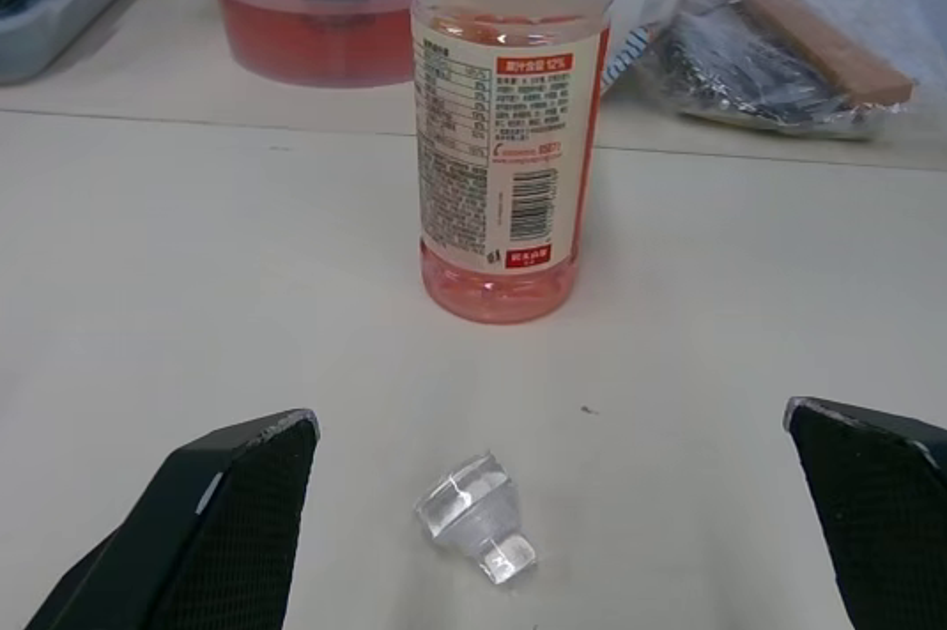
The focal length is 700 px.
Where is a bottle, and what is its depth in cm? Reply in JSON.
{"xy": [508, 29], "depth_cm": 19.3}
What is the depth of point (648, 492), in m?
0.205
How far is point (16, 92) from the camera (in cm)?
38.1
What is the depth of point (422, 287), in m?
0.272
